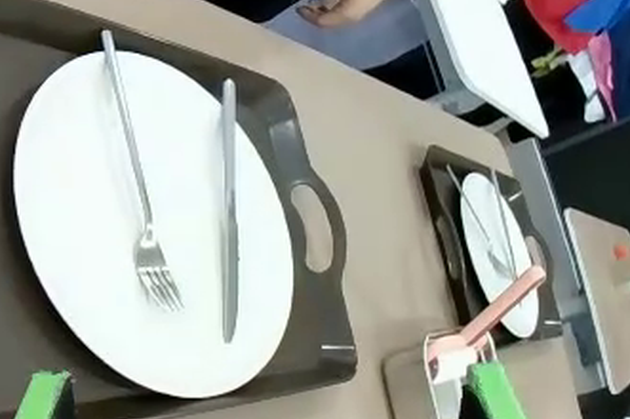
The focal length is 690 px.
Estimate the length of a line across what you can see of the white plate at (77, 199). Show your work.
True size ≈ 25.4 cm
Edges: (71, 61), (234, 388)
Apparent size = √((234 − 71)² + (388 − 61)²) = 365 px
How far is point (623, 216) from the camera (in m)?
4.280
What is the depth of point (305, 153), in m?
0.657
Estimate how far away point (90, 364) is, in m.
0.412
